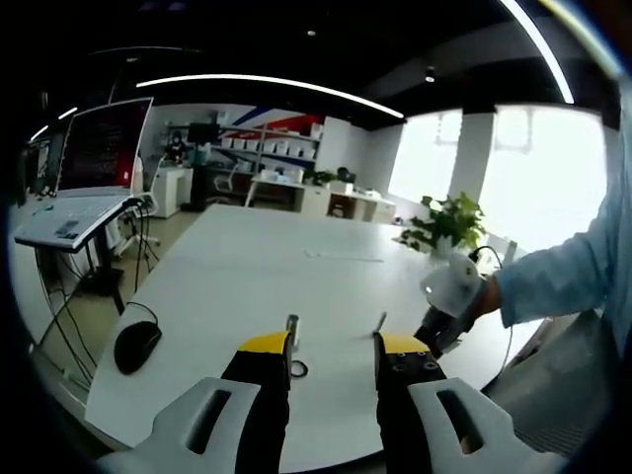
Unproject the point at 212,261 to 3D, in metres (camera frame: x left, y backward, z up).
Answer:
(0.316, -0.502, -0.054)

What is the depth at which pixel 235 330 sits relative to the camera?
0.312 metres

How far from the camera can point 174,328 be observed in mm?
261

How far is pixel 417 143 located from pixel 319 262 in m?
4.136

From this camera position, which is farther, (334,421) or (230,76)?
(230,76)

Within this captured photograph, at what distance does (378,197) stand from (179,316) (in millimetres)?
4037

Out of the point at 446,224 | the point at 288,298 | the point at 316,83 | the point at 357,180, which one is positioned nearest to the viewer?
the point at 288,298

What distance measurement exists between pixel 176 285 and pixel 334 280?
0.402 m

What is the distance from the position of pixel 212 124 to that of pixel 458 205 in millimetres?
3984

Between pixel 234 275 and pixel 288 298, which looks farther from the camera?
pixel 234 275

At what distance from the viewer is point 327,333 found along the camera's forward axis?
1.187 ft

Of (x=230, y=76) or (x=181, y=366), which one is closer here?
(x=181, y=366)

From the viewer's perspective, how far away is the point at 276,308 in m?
0.396

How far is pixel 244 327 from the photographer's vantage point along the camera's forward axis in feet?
1.065

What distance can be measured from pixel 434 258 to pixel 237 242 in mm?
879

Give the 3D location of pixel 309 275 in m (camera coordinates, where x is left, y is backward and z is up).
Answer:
(0.054, -0.559, -0.091)

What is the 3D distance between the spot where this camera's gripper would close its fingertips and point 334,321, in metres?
0.296

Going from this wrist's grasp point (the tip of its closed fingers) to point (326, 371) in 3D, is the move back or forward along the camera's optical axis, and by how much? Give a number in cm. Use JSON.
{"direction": "forward", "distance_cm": 15.1}

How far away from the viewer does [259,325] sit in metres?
0.340

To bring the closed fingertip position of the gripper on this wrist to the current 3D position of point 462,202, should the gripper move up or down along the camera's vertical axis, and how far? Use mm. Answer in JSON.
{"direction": "up", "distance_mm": 249}

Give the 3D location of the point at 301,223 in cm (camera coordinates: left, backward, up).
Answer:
(13.6, -101.4, 8.6)

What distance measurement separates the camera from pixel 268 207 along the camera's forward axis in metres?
4.182

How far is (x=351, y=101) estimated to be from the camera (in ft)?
14.914

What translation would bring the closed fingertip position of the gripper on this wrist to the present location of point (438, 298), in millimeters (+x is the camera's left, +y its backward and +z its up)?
(-137, -101, -20)

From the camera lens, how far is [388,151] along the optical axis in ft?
15.196

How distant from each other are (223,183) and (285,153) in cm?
182.5

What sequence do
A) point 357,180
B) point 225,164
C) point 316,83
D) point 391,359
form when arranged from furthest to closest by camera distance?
1. point 357,180
2. point 225,164
3. point 316,83
4. point 391,359
